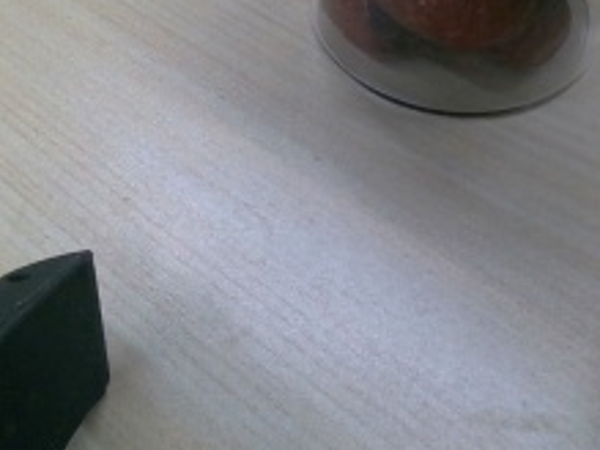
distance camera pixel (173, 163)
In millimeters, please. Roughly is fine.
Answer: The camera is 118 mm from pixel (173, 163).
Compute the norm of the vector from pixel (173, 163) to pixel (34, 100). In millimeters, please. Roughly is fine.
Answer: It's about 35 mm.
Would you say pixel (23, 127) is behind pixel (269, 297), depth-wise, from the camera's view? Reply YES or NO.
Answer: YES
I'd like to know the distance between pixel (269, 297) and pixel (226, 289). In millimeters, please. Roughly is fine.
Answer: approx 8 mm
